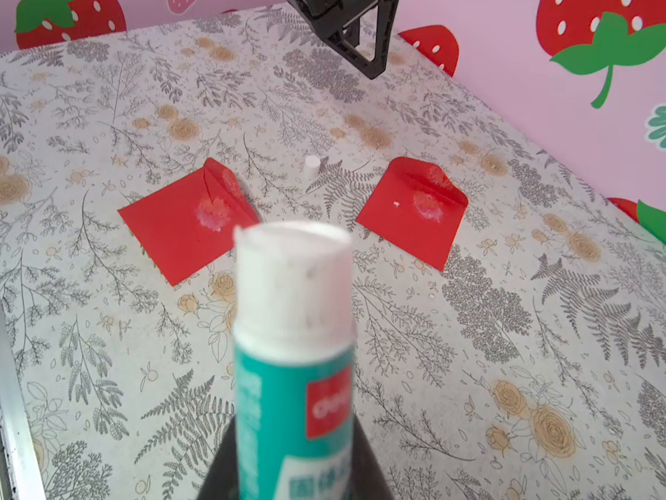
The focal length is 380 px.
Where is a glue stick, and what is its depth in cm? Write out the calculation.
Position in the image: (292, 466)
Opposite edges: (237, 393), (350, 393)
Apparent size = 350 - 237 = 113 px
Real size ~ 1.7 cm
Distance from the camera = focal length * real size / apparent size = 380 * 1.7 / 113 = 5.7 cm
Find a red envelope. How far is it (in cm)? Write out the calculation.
Position in the image: (415, 207)
Opposite edges: (379, 183), (457, 230)
Apparent size = sqrt((457 - 379)**2 + (230 - 183)**2) = 91 px
Real size ~ 10.4 cm
Distance from the camera = focal length * real size / apparent size = 380 * 10.4 / 91 = 43.4 cm
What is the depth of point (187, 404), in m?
0.29
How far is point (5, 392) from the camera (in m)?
0.28
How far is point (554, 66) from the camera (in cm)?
51.6
